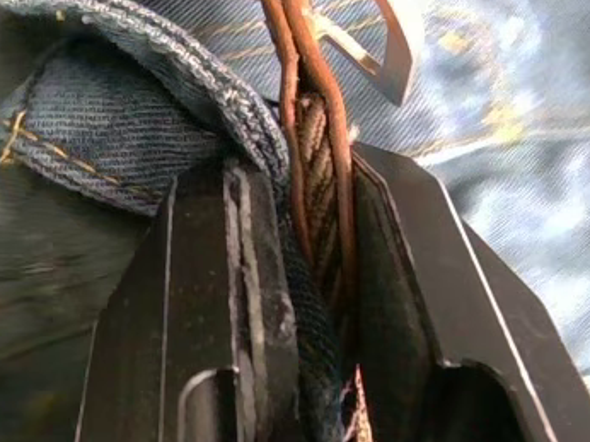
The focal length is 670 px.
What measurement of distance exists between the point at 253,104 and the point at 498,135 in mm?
128

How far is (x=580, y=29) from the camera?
0.243 m

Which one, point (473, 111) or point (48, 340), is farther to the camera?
point (473, 111)

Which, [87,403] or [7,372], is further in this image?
[7,372]

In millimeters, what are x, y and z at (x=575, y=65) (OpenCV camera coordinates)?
(94, -53, 236)

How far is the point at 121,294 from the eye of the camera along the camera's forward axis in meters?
0.068

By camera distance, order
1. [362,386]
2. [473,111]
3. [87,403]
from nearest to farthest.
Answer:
[87,403] → [362,386] → [473,111]

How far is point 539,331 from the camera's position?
67 mm

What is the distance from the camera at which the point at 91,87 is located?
98mm

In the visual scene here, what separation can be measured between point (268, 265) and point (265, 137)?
2.2cm

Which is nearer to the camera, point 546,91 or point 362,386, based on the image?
point 362,386

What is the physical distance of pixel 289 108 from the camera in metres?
0.089

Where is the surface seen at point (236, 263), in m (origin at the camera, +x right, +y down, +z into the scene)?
(-0.006, 0.004, 0.071)

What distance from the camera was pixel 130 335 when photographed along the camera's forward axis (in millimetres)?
63

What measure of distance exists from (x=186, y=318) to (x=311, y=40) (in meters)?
0.046

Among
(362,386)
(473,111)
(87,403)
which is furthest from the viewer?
(473,111)

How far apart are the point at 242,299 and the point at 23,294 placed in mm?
49

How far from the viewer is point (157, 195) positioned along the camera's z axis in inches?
3.83

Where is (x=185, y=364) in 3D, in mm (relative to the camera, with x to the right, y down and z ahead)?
(-10, 13, 60)

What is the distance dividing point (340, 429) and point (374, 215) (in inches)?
1.06

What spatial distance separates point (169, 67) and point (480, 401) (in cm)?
5.7

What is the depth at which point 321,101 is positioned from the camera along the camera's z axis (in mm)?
91

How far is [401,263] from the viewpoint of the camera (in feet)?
0.235
